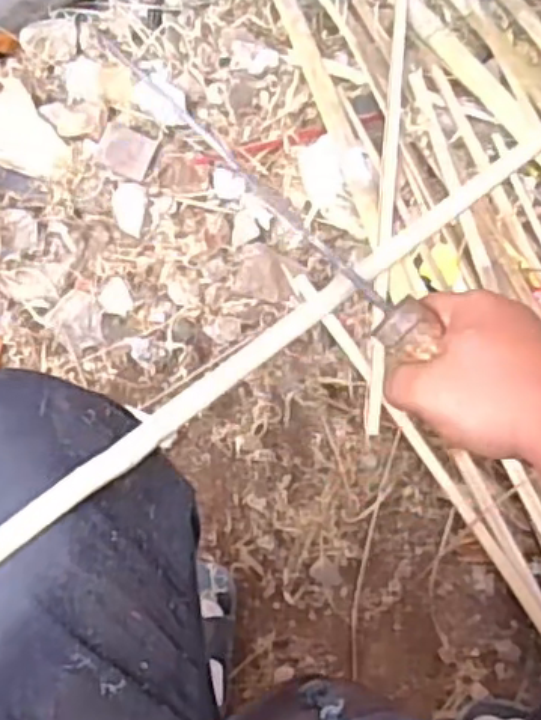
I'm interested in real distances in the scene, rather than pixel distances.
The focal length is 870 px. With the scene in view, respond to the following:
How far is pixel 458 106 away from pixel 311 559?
0.499m

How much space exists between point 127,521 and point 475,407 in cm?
17.5

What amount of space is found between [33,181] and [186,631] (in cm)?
55.9

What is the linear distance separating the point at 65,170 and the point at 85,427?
0.506 meters

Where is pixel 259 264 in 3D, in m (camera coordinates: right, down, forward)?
(-0.011, -0.098, 0.879)

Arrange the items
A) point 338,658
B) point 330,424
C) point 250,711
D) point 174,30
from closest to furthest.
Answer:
point 250,711 < point 338,658 < point 330,424 < point 174,30

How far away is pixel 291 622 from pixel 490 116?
1.809ft

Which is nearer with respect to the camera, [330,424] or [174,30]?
[330,424]

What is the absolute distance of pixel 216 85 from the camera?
0.916 m

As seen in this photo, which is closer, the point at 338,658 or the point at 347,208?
the point at 338,658

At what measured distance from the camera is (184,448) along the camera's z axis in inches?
32.14

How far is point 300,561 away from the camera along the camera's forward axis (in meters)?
0.786

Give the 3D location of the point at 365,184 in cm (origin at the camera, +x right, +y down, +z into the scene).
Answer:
(9.7, -17.9, 87.4)

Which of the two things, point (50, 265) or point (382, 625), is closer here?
point (382, 625)

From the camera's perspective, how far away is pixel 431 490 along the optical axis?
804mm

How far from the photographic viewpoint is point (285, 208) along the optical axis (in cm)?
89.6

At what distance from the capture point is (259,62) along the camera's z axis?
37.18 inches

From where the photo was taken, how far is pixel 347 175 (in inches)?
34.70

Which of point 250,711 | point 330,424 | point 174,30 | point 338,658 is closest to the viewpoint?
point 250,711

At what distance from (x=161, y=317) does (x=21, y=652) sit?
512mm

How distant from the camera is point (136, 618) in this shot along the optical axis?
407 millimetres

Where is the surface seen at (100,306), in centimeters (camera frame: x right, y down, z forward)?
(-16.7, -5.3, 85.7)

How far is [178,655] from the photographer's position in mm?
418
